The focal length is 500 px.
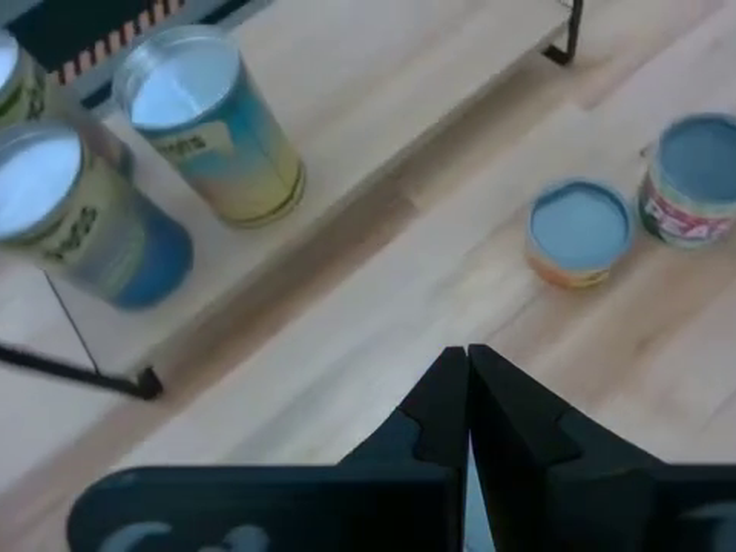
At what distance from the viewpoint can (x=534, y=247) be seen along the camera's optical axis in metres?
0.304

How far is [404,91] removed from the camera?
1.161 feet

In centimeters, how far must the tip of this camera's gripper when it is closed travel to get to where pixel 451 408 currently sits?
3.6

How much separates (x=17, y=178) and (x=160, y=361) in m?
0.155

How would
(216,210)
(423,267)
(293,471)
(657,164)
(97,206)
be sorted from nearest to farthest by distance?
(293,471)
(97,206)
(657,164)
(216,210)
(423,267)

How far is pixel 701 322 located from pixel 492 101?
0.739 ft

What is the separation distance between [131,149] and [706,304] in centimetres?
41.3

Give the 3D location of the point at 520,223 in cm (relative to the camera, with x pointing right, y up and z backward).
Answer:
(10.9, 3.8, -34.4)

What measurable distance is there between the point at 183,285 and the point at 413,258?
0.499ft

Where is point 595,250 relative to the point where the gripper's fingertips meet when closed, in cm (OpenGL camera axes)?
(12.0, 3.6, -18.7)

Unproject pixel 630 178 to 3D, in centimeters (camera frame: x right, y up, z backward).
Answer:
(18.9, 7.0, -33.9)

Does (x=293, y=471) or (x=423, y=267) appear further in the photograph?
(x=423, y=267)

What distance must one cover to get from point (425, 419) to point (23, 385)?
0.407 meters

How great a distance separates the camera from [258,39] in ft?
1.327

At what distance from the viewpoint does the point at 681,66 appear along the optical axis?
36.6 centimetres

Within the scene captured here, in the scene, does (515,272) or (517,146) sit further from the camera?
(517,146)

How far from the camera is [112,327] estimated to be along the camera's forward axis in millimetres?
327

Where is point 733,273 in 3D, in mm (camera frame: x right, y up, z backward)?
(236, 2, -296)

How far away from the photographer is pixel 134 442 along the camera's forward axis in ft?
1.131

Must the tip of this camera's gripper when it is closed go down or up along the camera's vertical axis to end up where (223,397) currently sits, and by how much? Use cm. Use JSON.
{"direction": "down", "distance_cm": 6.2}

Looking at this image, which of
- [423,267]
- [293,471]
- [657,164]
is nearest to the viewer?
[293,471]

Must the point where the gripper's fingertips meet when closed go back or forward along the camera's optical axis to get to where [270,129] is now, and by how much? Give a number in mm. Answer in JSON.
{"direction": "forward", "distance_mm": 181}

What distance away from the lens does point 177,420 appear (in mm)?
344

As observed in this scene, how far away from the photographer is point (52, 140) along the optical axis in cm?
25.9

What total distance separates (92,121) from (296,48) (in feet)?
0.503

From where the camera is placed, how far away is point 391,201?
375 millimetres

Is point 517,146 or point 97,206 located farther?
point 517,146
